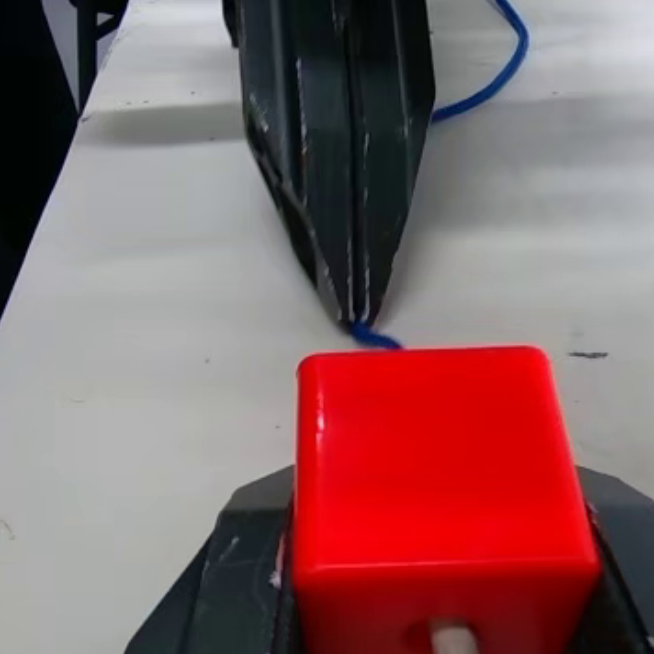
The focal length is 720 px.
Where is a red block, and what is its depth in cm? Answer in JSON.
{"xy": [441, 509], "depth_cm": 7.1}
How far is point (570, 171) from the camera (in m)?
0.140
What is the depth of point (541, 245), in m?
0.126
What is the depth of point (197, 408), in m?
0.109
